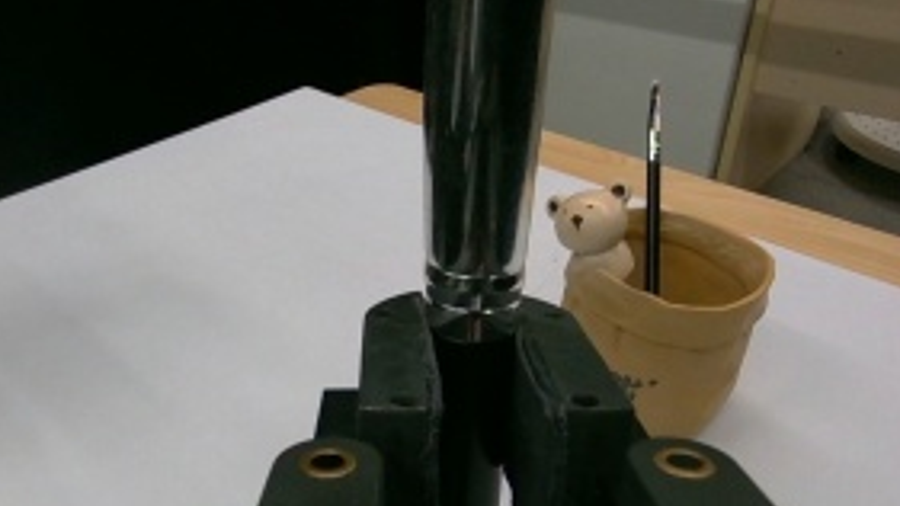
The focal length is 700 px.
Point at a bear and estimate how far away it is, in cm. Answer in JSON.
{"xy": [590, 212], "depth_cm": 26.2}
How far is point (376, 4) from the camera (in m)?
1.54
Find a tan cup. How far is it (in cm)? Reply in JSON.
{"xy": [670, 334], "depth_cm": 25.8}
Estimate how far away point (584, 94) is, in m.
1.61
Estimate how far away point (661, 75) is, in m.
1.47
